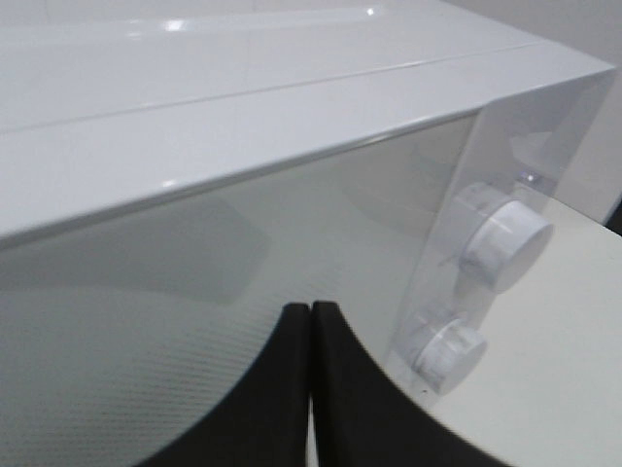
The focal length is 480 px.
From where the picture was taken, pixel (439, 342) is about 9.9 inches away.
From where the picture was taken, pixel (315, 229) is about 4.7 inches away.
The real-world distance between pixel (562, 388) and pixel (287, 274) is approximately 14.3 inches.
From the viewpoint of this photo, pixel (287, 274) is 4.8 inches away.
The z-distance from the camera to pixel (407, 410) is 2.9 inches.
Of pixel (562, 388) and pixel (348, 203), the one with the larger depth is pixel (562, 388).
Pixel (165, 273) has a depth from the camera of 3.8 inches.
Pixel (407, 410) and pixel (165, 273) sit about 2.0 inches from each other.
